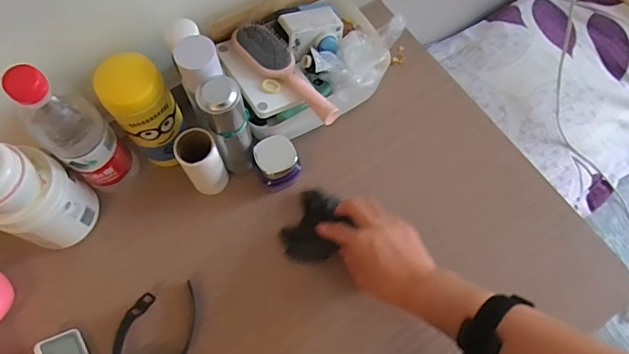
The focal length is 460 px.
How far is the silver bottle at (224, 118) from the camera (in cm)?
52.2
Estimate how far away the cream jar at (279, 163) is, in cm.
57.6
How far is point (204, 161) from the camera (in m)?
0.522
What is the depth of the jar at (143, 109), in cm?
53.1
